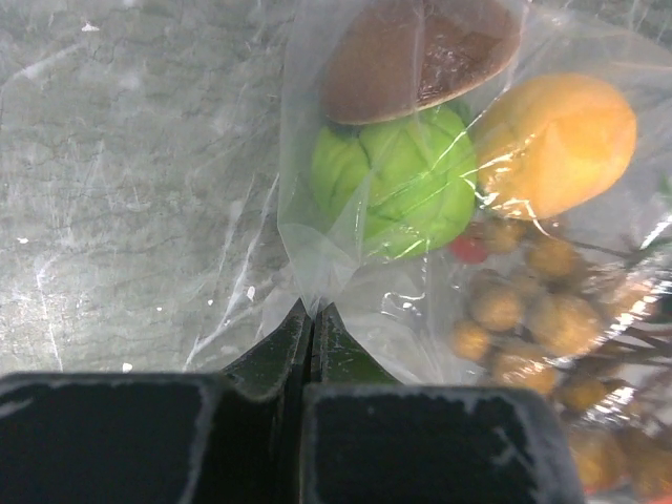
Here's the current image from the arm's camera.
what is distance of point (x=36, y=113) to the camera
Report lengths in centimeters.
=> 14.8 cm.
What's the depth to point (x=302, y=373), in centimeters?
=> 8.5 cm.
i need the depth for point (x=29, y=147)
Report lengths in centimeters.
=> 15.1 cm.
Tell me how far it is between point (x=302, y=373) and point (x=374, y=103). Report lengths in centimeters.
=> 11.4 cm.
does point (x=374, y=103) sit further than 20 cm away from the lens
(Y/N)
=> N.
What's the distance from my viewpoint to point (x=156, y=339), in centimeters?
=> 19.4 cm.
